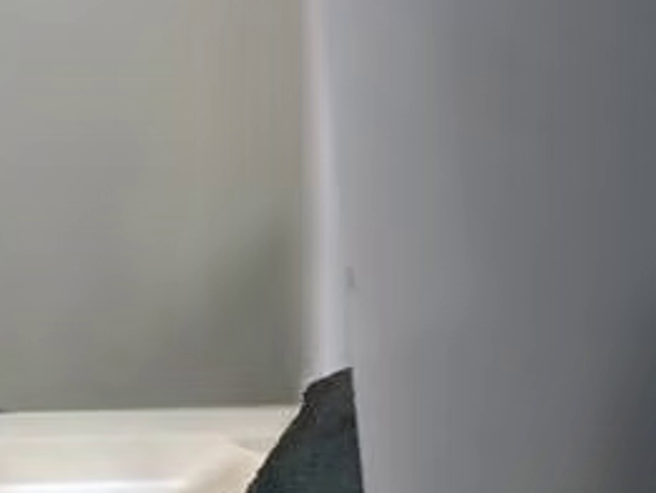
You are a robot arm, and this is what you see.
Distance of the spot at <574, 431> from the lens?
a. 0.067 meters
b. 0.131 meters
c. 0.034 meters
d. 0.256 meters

a

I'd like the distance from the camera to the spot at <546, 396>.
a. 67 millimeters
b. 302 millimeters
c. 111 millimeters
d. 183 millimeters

a

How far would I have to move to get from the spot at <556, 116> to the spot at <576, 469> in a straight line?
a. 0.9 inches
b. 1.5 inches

a

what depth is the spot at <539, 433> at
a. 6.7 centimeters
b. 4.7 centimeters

a

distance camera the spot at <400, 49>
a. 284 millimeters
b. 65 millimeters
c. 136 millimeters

b

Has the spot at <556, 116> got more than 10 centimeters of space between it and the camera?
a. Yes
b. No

b

